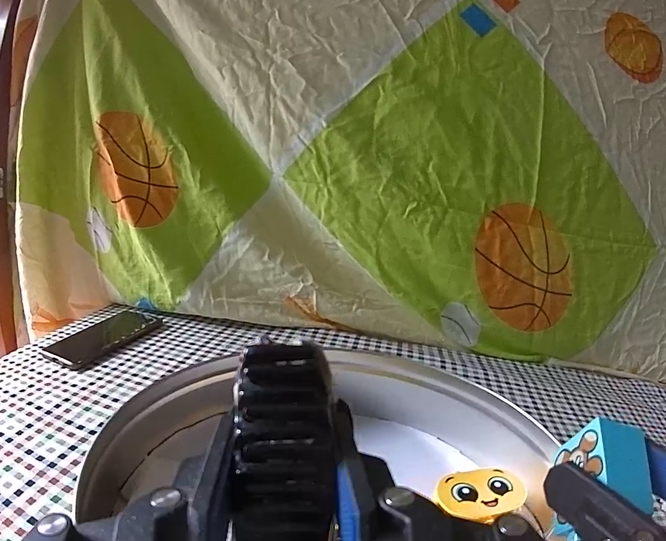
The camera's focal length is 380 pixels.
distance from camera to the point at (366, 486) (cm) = 7.8
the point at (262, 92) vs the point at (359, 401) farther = point at (262, 92)
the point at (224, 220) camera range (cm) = 46.3
